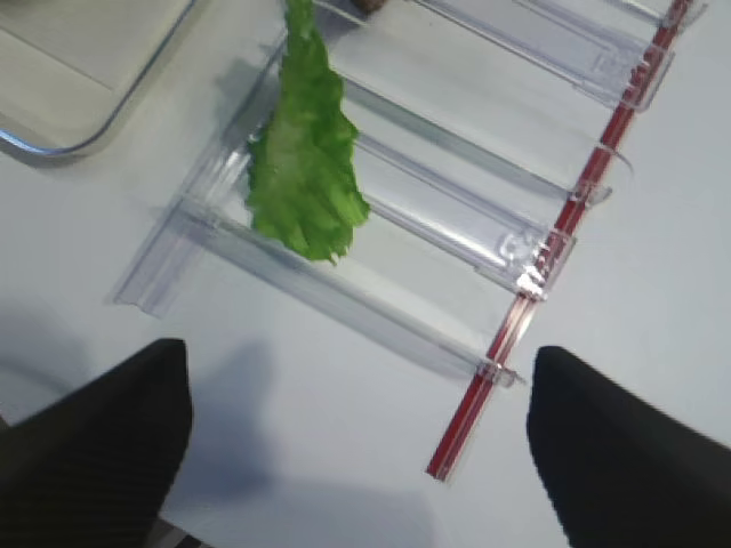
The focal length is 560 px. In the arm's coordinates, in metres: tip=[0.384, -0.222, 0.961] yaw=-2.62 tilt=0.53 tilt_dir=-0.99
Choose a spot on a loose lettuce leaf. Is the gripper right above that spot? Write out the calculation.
Loose lettuce leaf: at (306, 150)
Spot straight below the gripper: (375, 354)
Offset right in the image ≈ -0.026 m
Offset up in the image ≈ 0.081 m
Image right, in the arm's axes = (cos(yaw), sin(yaw)) = (cos(-2.62), sin(-2.62)) = (-0.867, -0.498)
Image up, in the arm's axes = (-sin(yaw), cos(yaw)) = (0.498, -0.867)
Move = offset right * image right + offset up * image up = -0.026 * (-0.867, -0.498) + 0.081 * (0.498, -0.867) = (0.063, -0.057) m
New position = tip + move = (0.384, -0.222) + (0.063, -0.057) = (0.447, -0.279) m
Length of the move = sqrt(0.063^2 + (-0.057)^2) = 0.085 m
Lined up (within 0.02 m)? 0.085 >= 0.02, so no
